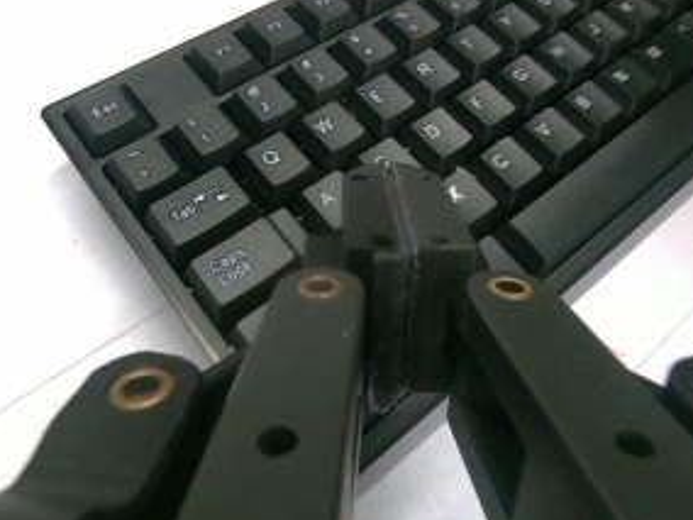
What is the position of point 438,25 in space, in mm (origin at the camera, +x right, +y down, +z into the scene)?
(29, -74, 167)

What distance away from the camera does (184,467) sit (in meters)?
0.056

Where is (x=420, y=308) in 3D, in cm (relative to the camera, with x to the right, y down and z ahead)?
(1.1, 0.7, 8.1)

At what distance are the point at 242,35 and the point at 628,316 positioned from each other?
14.2 centimetres

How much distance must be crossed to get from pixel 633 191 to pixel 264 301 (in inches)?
4.22

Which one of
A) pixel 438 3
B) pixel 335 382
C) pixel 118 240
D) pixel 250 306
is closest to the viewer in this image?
pixel 335 382

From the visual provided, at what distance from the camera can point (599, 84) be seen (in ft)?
0.547

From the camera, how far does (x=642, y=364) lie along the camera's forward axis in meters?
0.143

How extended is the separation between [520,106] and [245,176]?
3.38 inches

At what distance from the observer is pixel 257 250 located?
5.04 inches

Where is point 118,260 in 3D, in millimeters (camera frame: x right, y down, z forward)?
(-63, 0, 146)

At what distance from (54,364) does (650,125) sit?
0.180 m

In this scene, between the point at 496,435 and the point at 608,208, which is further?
the point at 608,208

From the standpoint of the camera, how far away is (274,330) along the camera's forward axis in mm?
67

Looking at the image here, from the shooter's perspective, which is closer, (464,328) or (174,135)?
(464,328)

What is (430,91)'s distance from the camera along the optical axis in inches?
6.10

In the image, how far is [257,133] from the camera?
0.482ft

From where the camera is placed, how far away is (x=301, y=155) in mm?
141

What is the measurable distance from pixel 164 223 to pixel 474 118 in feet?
0.297

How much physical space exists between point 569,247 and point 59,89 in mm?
162

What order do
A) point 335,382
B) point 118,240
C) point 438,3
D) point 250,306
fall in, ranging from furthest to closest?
point 438,3, point 118,240, point 250,306, point 335,382

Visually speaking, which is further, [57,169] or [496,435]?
[57,169]

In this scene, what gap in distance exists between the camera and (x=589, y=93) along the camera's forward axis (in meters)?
0.161
